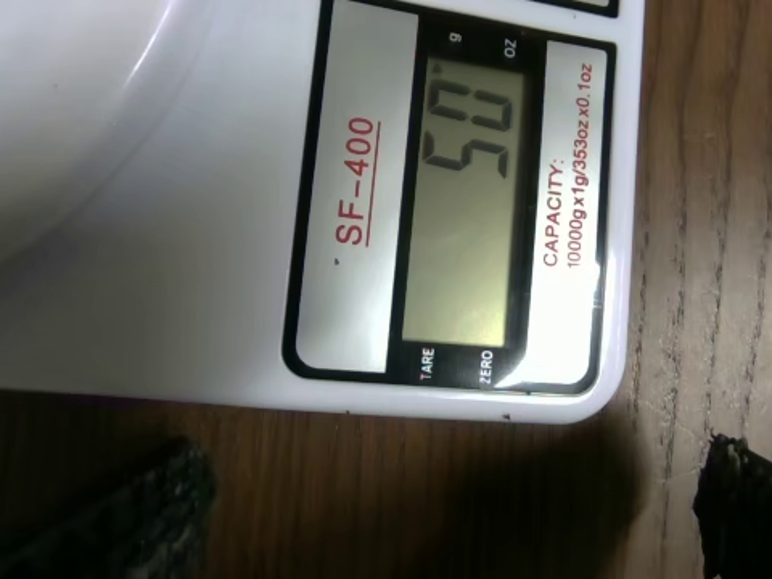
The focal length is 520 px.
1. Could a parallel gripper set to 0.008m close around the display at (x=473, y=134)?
no
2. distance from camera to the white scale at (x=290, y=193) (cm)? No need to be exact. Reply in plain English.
The white scale at (x=290, y=193) has a depth from the camera of 9cm.
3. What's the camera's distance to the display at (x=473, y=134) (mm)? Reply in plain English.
The camera is separated from the display at (x=473, y=134) by 97mm.
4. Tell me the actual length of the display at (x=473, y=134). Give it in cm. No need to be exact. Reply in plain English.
Based on the photo, the length of the display at (x=473, y=134) is estimated at 5cm.
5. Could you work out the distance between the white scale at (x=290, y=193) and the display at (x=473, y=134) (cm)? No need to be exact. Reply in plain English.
In the real scene, the white scale at (x=290, y=193) and the display at (x=473, y=134) are separated by 3cm, point to point.
